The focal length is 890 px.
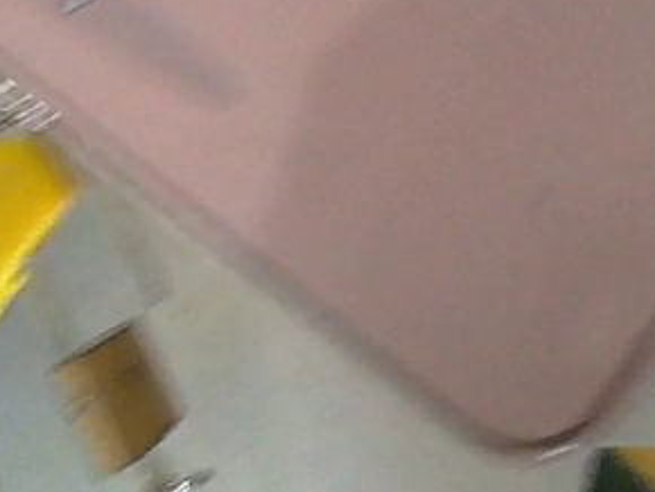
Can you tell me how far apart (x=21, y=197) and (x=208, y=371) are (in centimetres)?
7.9

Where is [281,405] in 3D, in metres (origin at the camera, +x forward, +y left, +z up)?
(0.228, 0.012, -0.040)

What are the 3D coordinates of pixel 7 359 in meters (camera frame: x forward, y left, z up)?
(0.253, 0.092, -0.033)

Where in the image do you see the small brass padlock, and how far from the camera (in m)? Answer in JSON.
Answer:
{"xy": [116, 396], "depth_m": 0.193}

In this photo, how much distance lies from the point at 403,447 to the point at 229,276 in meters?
0.061

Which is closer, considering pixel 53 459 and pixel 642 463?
pixel 642 463

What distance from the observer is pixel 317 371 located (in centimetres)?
22.6

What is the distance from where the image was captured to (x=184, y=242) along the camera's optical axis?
0.779ft

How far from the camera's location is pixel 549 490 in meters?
0.209

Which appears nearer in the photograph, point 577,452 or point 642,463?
point 642,463

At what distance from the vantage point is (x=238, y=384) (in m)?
0.232

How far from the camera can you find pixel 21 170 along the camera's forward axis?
17.8cm

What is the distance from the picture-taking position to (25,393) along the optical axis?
0.251 meters

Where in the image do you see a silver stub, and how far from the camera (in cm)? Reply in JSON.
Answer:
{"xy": [172, 488], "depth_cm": 23.6}

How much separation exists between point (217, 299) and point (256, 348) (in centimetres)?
1.7

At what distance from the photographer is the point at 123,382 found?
194mm

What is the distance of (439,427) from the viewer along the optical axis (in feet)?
0.710

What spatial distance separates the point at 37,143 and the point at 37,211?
0.056 ft
